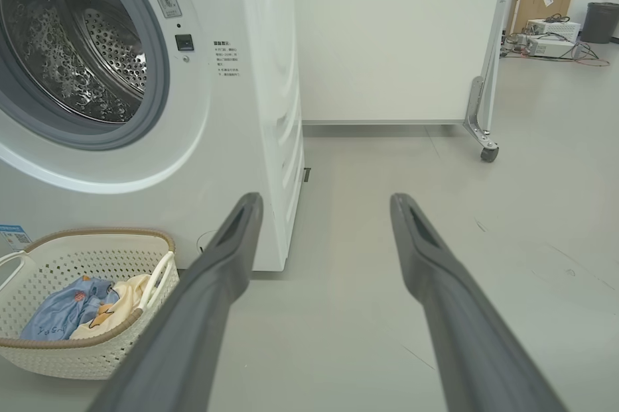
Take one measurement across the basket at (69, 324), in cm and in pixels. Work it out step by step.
Actual size ≈ 25.4 cm
Opposite edges: (69, 230), (69, 377)
Size in the image = 377 − 230 = 147 px
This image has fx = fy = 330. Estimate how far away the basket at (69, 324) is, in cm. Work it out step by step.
Depth = focal length × actual size / size in the image = 330 × 25.4 / 147 = 57.0 cm
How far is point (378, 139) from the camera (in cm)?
119.7
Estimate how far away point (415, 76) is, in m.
1.054
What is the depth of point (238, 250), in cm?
8.5
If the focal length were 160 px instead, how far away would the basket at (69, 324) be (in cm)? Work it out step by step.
Depth = focal length × actual size / size in the image = 160 × 25.4 / 147 = 27.6 cm
